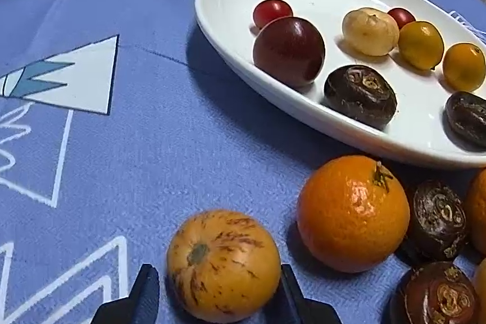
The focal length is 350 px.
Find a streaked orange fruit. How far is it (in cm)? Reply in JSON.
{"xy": [222, 265], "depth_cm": 10.2}
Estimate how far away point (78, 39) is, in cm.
23.0
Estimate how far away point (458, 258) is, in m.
0.139
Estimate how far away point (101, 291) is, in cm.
12.4
